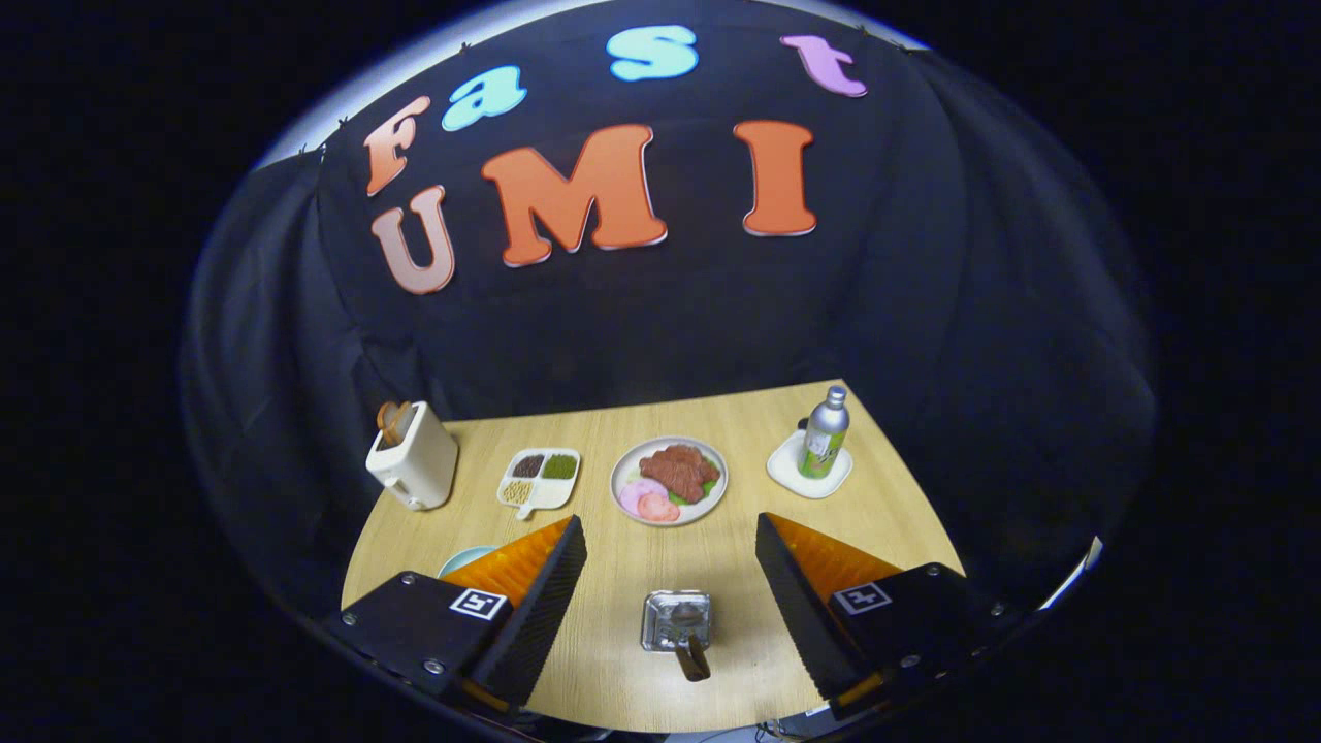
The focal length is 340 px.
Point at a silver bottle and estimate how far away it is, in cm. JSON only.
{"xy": [824, 433], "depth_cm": 46.1}
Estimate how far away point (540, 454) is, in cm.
65.6
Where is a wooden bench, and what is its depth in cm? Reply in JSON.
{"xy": [908, 516], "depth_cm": 41.6}
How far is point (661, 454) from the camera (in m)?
0.611
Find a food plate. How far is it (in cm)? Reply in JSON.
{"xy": [668, 482], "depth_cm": 54.6}
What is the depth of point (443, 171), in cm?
46.8
